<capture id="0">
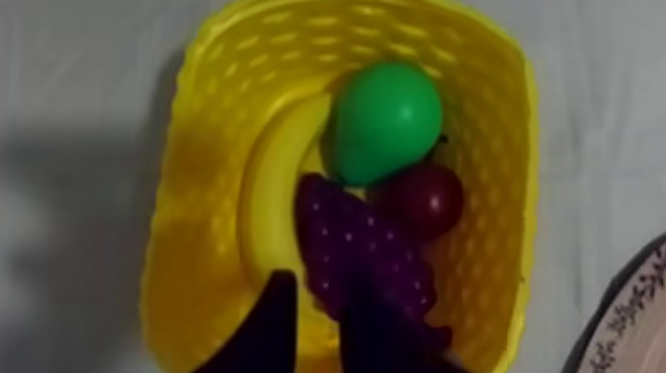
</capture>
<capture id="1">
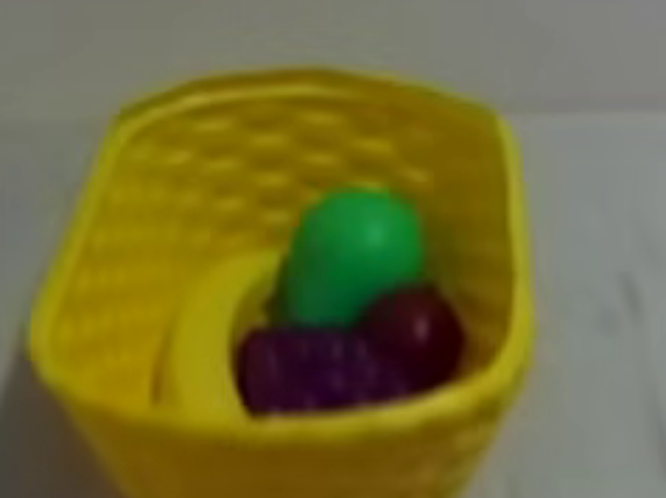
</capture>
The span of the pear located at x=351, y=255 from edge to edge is 64 millimeters.
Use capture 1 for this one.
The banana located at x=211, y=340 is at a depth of 510 millimeters.
